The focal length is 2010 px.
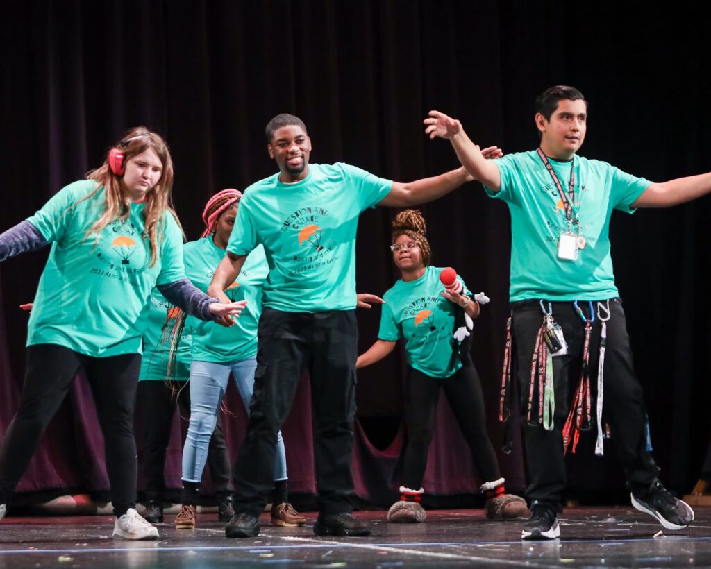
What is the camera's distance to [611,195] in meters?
6.87

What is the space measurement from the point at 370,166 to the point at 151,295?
124 inches

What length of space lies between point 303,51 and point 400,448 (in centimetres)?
245

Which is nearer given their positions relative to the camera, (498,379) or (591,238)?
(591,238)

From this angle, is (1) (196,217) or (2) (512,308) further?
(1) (196,217)

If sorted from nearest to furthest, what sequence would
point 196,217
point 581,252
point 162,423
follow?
point 581,252, point 162,423, point 196,217

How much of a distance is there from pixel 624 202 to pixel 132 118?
4963mm

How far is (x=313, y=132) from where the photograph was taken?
1211 centimetres

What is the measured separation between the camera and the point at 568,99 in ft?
22.1

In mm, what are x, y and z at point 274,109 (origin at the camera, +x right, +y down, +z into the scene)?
(-480, -1040, 11906)

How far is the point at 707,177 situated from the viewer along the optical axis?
679cm

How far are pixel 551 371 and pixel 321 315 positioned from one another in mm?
841

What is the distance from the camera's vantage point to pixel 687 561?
4816 mm

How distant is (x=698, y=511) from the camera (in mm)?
9719

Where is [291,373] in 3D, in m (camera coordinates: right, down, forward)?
(-0.21, 0.30, 6.68)

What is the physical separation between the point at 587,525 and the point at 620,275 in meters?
4.79

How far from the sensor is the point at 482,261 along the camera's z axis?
1255 cm

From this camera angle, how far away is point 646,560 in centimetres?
487

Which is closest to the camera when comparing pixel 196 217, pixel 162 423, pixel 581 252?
pixel 581 252

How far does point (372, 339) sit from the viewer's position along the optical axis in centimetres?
1209

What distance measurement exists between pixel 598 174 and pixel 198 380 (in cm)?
251

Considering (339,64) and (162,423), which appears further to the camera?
(339,64)

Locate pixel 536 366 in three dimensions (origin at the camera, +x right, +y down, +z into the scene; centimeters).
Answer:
(58, 26, 638)
